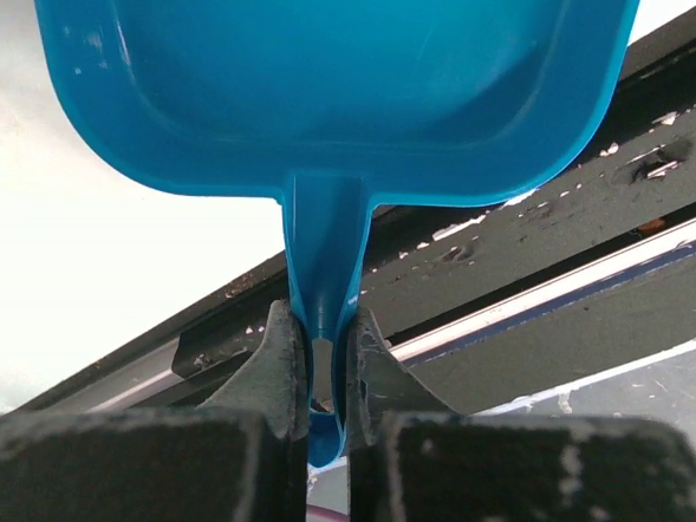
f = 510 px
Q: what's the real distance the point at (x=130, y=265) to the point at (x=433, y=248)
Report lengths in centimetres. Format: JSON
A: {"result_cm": 11.7}
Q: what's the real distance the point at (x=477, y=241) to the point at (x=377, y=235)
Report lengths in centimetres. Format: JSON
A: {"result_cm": 3.7}
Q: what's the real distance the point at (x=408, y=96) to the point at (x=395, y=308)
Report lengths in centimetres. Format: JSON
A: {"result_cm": 10.5}
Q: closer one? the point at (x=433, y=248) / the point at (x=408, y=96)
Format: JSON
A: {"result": "point at (x=408, y=96)"}
